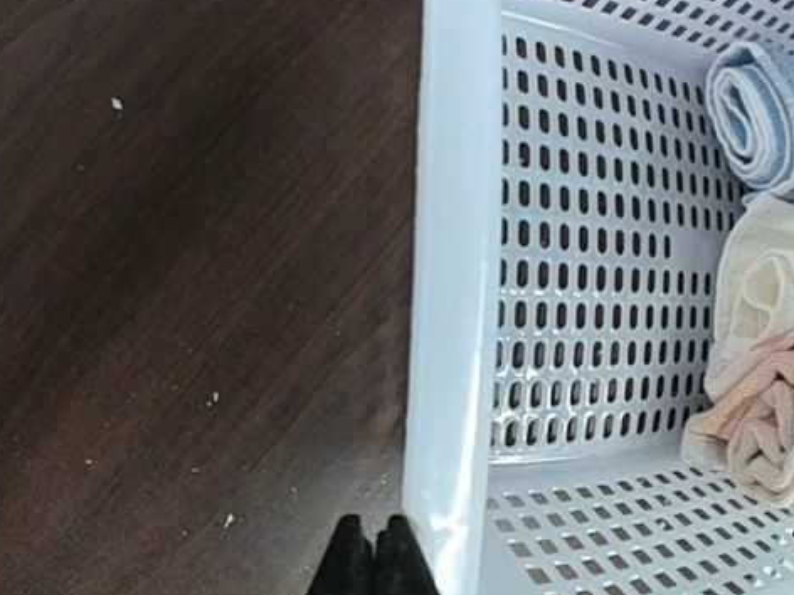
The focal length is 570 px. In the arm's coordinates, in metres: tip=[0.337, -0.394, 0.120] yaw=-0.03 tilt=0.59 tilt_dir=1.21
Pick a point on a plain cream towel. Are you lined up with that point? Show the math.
Plain cream towel: at (778, 226)
Where the gripper would land: (310, 429)
Offset right in the image ≈ 0.195 m
Offset up in the image ≈ 0.076 m
Image right, in the arm's axes = (cos(yaw), sin(yaw)) = (cos(-0.03), sin(-0.03)) = (1.000, -0.030)
Image up, in the arm's axes = (-sin(yaw), cos(yaw)) = (0.030, 1.000)
Move = offset right × image right + offset up × image up = 0.195 × (1.000, -0.030) + 0.076 × (0.030, 1.000) = (0.197, 0.070) m
Goal = tip + move = (0.337, -0.394) + (0.197, 0.070) = (0.534, -0.324) m
Distance to move = √(0.197² + 0.070²) = 0.209 m
Lined up (within 0.02 m)? 0.209 ≥ 0.02, so no
